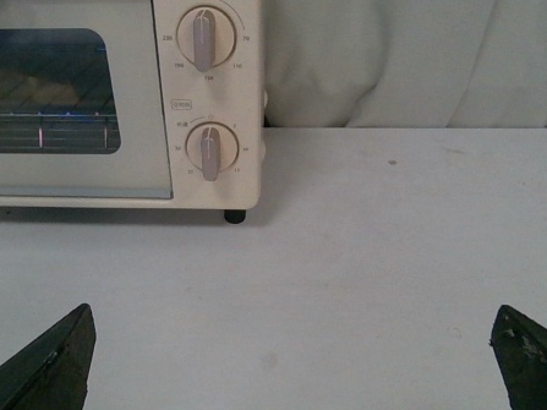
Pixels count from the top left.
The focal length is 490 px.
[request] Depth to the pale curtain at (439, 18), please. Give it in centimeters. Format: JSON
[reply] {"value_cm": 48.7}
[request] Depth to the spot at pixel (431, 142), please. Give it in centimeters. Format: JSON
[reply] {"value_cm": 54.7}
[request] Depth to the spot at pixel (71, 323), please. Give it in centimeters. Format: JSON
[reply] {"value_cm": 8.7}
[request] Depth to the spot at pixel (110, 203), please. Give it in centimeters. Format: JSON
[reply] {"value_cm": 35.8}
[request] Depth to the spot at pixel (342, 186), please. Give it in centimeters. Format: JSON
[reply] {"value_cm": 45.8}
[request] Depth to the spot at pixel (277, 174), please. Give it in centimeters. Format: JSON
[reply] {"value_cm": 47.6}
